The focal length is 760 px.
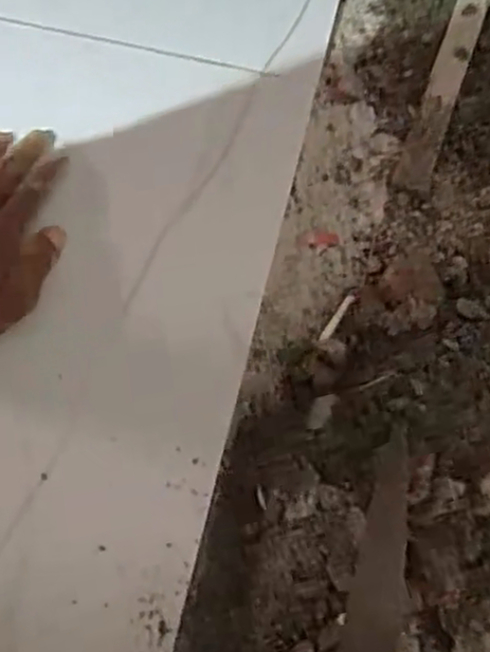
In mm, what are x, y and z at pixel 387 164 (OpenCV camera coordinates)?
(114, -130, 616)

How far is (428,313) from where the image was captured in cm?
53.4

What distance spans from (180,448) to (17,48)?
0.37 meters

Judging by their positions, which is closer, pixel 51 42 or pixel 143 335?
pixel 143 335

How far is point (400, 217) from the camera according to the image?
1.973ft

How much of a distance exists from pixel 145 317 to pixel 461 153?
0.29 metres

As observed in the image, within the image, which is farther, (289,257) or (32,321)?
(289,257)

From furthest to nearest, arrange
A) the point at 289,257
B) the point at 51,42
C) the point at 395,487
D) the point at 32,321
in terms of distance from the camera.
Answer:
the point at 51,42 → the point at 289,257 → the point at 32,321 → the point at 395,487

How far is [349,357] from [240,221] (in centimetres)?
12.9

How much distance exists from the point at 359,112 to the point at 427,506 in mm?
329

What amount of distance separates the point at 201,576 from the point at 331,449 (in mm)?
113

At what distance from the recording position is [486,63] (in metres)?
0.66

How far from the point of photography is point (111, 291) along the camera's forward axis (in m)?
0.53

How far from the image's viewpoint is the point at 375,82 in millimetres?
646

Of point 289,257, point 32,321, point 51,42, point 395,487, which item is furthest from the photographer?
point 51,42

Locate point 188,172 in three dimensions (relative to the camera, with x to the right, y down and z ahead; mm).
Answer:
(-43, -116, 574)

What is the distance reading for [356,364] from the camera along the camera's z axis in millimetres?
514

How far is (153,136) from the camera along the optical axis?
0.58 meters

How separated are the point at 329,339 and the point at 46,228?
0.704 feet

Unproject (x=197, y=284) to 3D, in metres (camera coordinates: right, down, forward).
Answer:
(-0.034, -0.029, 0.536)

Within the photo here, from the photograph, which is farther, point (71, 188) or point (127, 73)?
point (127, 73)

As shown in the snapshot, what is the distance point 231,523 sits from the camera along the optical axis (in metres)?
0.49

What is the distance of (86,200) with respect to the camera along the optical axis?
0.55 meters
